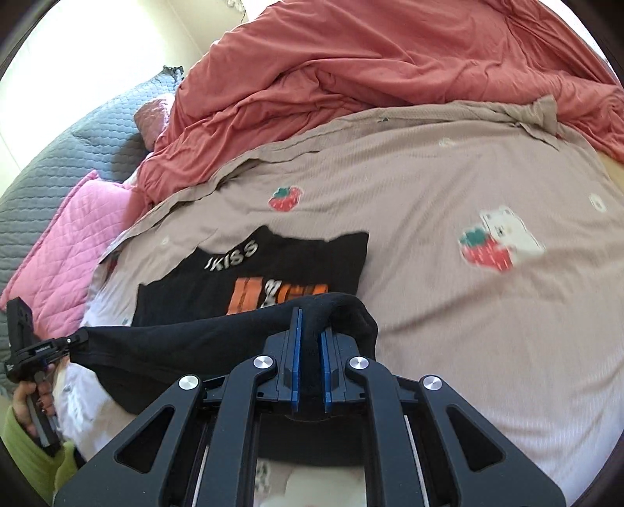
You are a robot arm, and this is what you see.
Camera distance of pixel (350, 123) (mm)? Reply in plain English.
Judging by eye, pixel (350, 123) is 390 mm from the camera.
Measure pixel (342, 179) to pixel (166, 274), straight line. (Unit: mm) Reply in plain English.
The estimated distance from pixel (166, 274) to pixel (342, 179) is 338 mm.
whats closer to the camera pixel (342, 179) or pixel (125, 285)
Reply in plain English.
Comparing how far pixel (342, 179) and pixel (125, 285) are from the camera, the nearer is pixel (342, 179).
Say whether pixel (487, 411) sits closer to the lens than pixel (382, 167) does.
Yes
